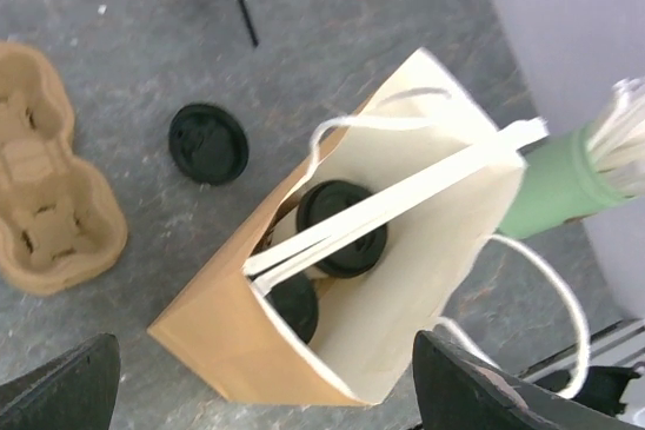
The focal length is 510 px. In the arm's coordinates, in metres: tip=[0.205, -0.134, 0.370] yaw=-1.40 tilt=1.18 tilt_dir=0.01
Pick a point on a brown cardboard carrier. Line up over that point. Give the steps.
Brown cardboard carrier: at (52, 223)
Spot straight below the gripper: (122, 396)
Offset right in the picture ≈ -0.076 m
Offset up in the picture ≈ 0.149 m
Picture right, in the arm's axes = (cos(yaw), sin(yaw)) = (cos(-1.40), sin(-1.40)) = (0.170, -0.985)
Picture up, in the arm's axes = (-sin(yaw), cos(yaw)) = (0.985, 0.170)
Move = offset right × picture right + offset up × picture up = -0.076 × (0.170, -0.985) + 0.149 × (0.985, 0.170) = (0.134, 0.100) m
Target = tip + move = (0.205, -0.134) + (0.134, 0.100) = (0.339, -0.034) m
Distance to move = √(0.134² + 0.100²) = 0.167 m
Lined up to begin with (within 0.02 m)? 0.167 ≥ 0.02, so no
